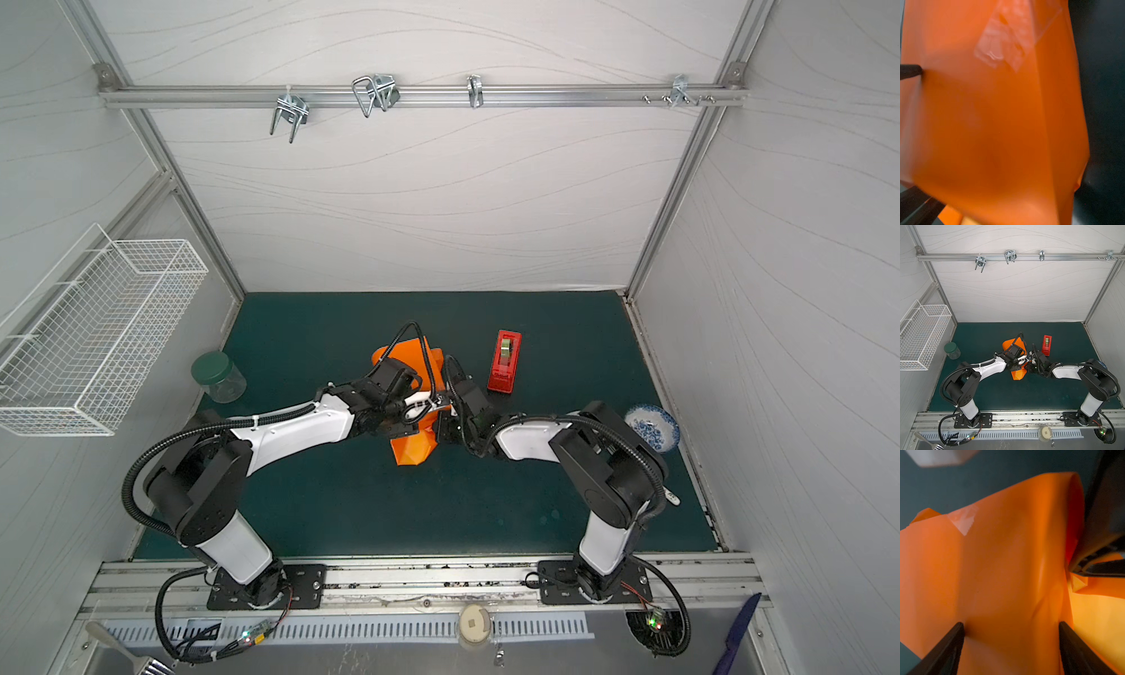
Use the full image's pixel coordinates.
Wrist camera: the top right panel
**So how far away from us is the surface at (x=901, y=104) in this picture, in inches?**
4.3 in or so.

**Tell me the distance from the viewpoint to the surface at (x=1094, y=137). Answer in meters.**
Around 0.087 m.

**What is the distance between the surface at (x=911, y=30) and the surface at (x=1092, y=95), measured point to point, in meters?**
Straight line: 0.150 m.

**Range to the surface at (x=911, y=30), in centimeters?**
The surface at (x=911, y=30) sits about 10.9 cm away.

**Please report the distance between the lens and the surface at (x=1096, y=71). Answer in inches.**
Somewhere near 3.5 in.

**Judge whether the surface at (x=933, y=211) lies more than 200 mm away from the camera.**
no

